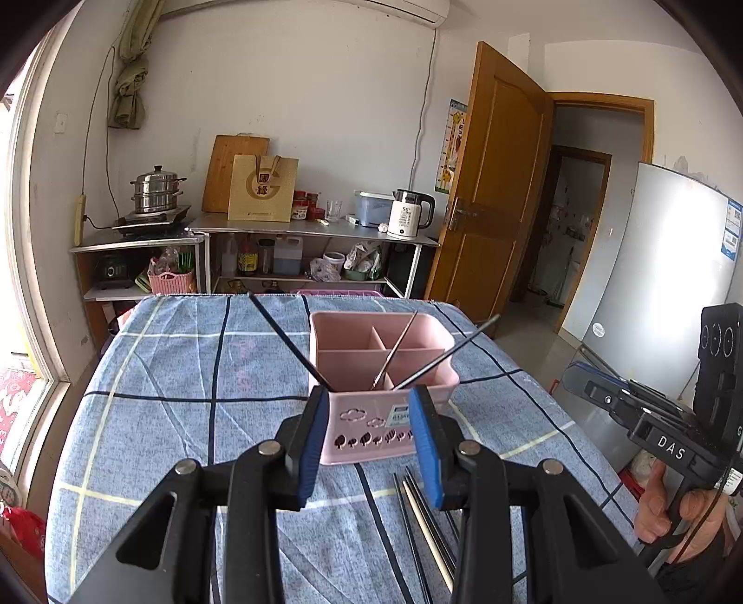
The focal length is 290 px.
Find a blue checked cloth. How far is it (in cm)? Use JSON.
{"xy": [148, 411], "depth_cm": 26.9}
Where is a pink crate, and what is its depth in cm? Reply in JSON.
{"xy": [365, 410], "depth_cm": 25.7}
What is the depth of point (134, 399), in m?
0.275
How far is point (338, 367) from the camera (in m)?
0.276
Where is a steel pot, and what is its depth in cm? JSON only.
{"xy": [156, 189], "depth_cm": 92.3}
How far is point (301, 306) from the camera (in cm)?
56.9
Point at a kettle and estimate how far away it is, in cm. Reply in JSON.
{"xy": [408, 202], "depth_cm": 125.5}
